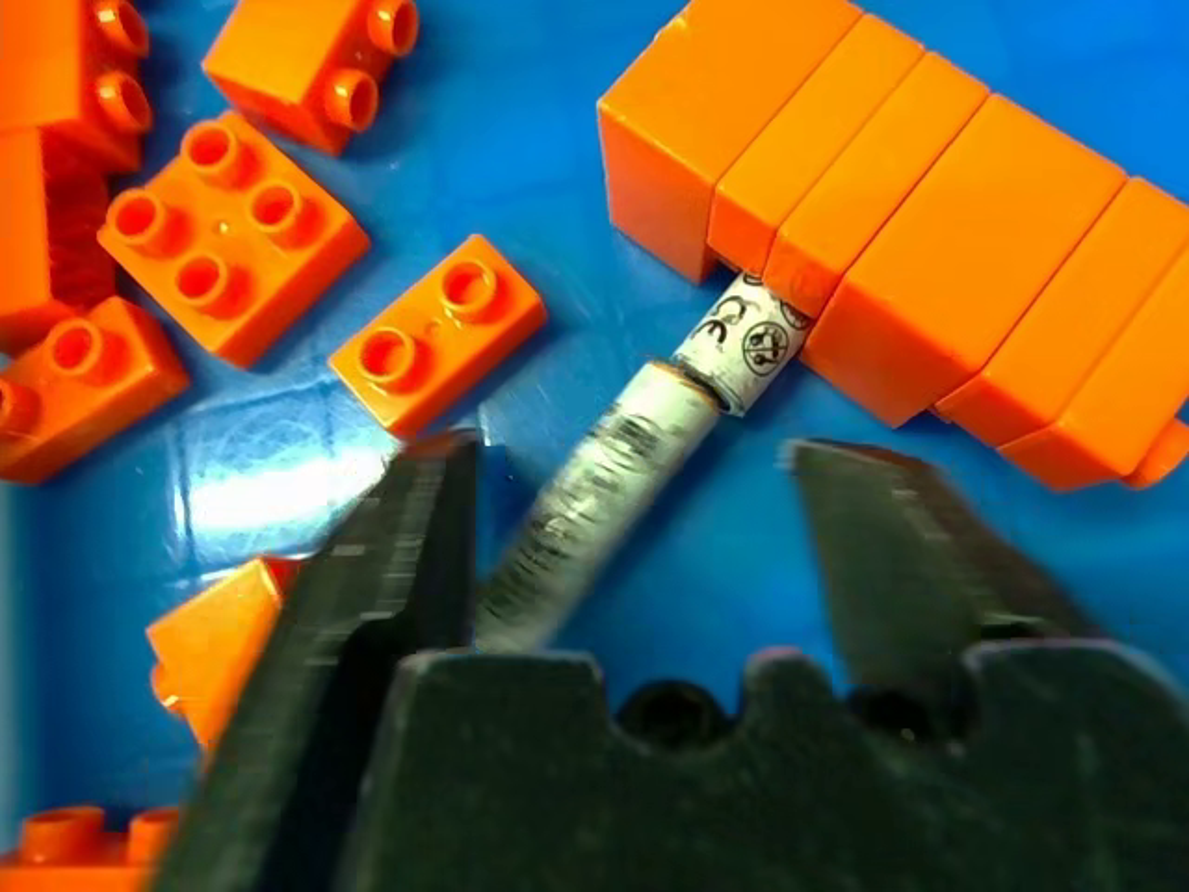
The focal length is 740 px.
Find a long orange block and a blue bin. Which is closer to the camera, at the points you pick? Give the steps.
Long orange block: pixel (929, 244), depth ≈ 9.0 cm
Blue bin: pixel (556, 168), depth ≈ 12.9 cm
Compare the depths: 9.0 < 12.9
Answer: long orange block
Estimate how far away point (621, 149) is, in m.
0.102
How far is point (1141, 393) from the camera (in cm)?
8.5
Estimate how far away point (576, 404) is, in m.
0.121
